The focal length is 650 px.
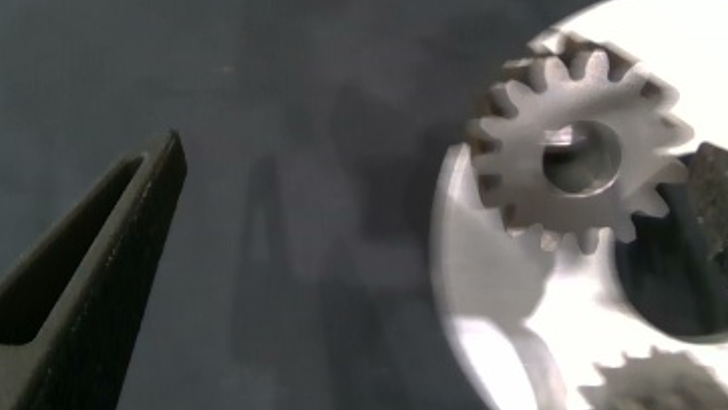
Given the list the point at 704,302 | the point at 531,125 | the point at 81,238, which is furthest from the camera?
the point at 704,302

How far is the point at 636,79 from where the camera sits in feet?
0.393

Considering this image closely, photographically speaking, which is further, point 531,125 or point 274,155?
point 274,155

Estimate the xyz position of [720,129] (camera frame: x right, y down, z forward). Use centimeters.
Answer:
(9.6, -2.0, 17.2)

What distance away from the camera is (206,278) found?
0.192 meters

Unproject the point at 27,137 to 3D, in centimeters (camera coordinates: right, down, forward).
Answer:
(-10.0, -2.0, 19.6)

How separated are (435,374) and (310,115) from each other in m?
0.082

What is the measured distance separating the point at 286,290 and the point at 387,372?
3.7 cm

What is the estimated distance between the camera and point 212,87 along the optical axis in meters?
0.189

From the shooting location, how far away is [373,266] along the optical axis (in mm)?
187

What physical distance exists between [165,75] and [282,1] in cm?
4.0

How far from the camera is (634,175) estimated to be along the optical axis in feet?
0.395

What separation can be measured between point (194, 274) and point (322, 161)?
0.050m

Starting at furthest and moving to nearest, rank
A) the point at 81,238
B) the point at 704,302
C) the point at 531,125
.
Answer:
1. the point at 704,302
2. the point at 531,125
3. the point at 81,238

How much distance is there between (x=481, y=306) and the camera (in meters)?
0.179

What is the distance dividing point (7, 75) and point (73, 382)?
0.147 m

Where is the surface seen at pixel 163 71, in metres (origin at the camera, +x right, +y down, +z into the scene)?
(-0.058, -0.039, 0.190)

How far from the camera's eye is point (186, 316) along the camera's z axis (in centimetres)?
19.4

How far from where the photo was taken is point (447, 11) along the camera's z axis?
0.591ft

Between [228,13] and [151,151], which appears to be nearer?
[151,151]

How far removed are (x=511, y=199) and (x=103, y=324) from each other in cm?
7.3

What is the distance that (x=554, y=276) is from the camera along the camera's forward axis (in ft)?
0.578

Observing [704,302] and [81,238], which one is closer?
[81,238]
